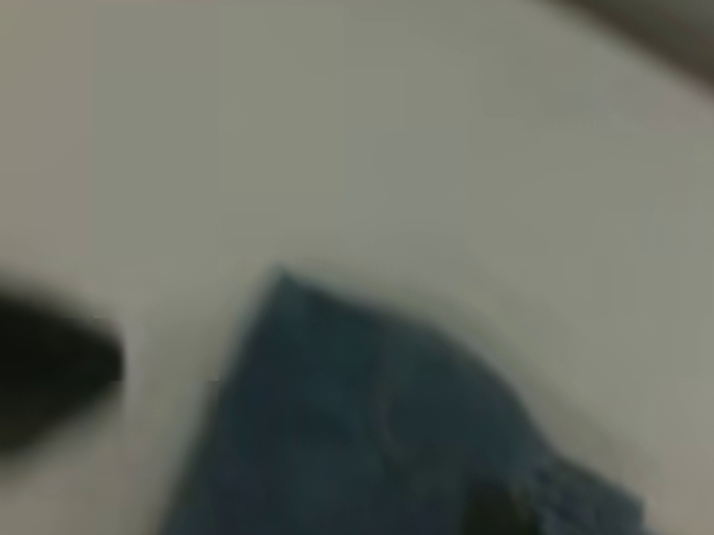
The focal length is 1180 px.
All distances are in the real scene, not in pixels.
Going straight from point (515,485) to point (396,377) covers 7 centimeters.
The camera's distance to point (634,262) comes out to 56 centimeters.
Point (424,428) sits 53 centimeters from the camera.
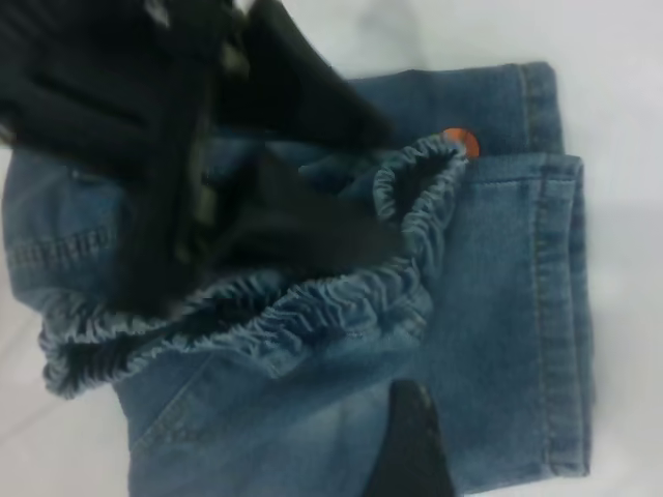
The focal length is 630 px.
Going straight from point (627,429) to point (526,175) covers 14 centimeters.
The camera's distance to point (654,110) comes out to 33 centimeters.
Point (421,67) sits 36 centimeters from the camera.
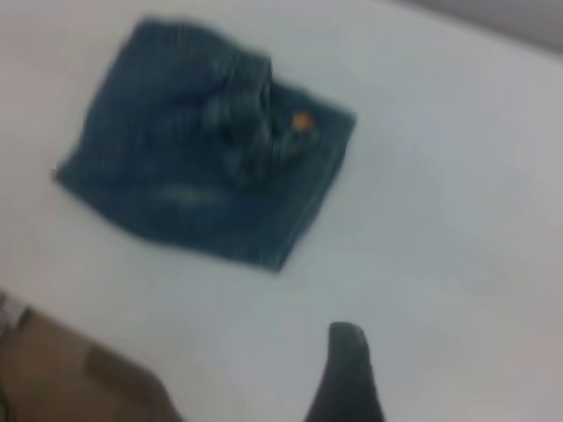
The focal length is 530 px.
Going straight from point (534,35) to point (164,151) covers 51 centimeters.
The camera's distance to point (534,35) comes out to 72 centimeters.
Point (278,82) sits 65 centimeters from the camera.
